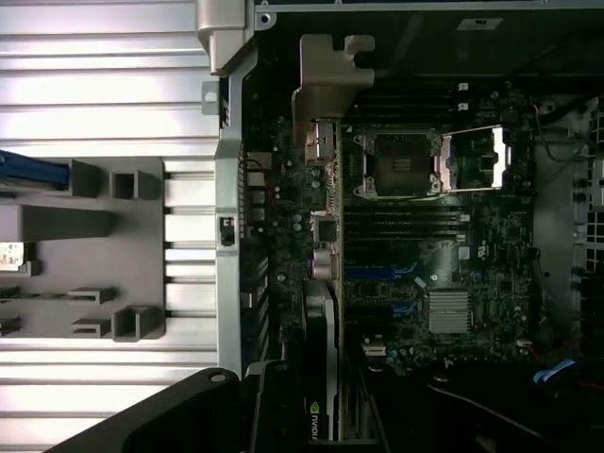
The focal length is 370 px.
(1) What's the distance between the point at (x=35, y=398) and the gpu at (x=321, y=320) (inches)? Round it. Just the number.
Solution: 18
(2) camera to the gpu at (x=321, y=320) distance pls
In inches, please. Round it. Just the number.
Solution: 6
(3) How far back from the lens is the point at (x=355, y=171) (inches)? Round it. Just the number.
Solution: 16
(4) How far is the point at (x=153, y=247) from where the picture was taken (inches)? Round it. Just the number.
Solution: 17
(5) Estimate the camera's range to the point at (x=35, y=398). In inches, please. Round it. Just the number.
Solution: 17
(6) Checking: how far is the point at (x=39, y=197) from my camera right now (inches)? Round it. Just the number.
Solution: 16
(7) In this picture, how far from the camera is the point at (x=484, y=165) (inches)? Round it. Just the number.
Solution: 16
